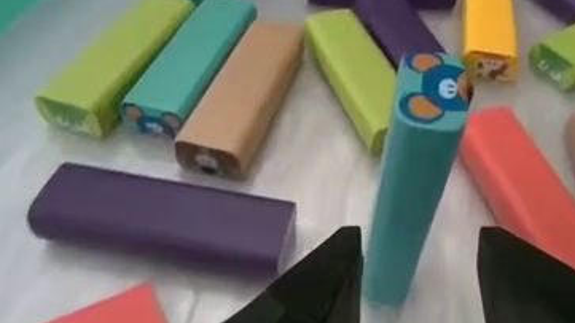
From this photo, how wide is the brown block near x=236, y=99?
It's about 2.6 centimeters across.
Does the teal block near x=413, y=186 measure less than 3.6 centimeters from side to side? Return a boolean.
True
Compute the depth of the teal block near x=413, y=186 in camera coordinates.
The camera is 11.4 centimeters from the teal block near x=413, y=186.
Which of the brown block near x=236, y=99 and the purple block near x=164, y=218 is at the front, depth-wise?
It's the purple block.
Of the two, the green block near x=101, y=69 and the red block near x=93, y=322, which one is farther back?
Farther: the green block
